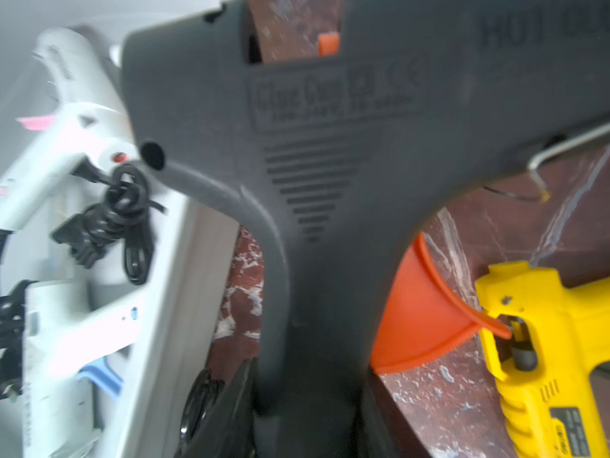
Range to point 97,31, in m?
around 0.254 metres
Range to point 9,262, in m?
around 0.284 metres
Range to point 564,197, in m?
around 0.149 metres
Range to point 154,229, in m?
around 0.224 metres
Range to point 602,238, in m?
around 0.143 metres
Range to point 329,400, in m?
around 0.070 metres
